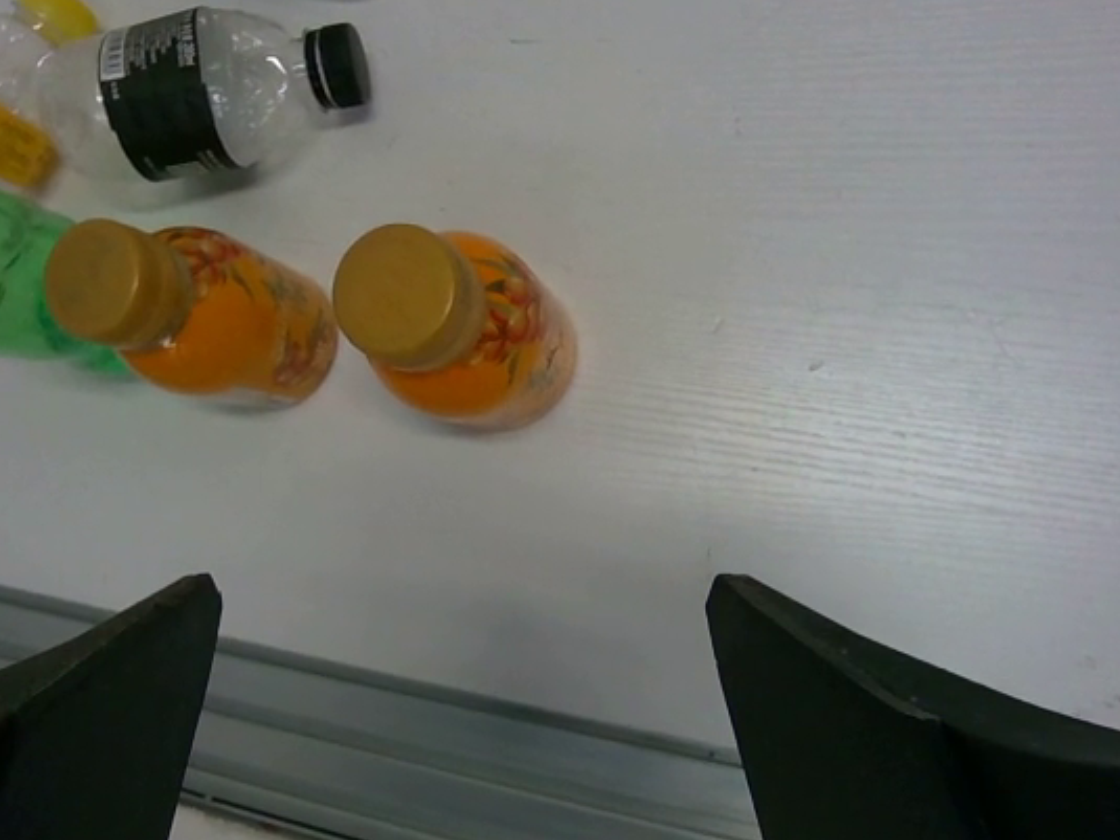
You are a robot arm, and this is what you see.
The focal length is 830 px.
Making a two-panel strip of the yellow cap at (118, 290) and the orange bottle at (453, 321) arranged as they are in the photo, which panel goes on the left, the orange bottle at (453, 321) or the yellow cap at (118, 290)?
The yellow cap
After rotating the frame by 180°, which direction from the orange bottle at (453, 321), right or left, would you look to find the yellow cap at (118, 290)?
Right
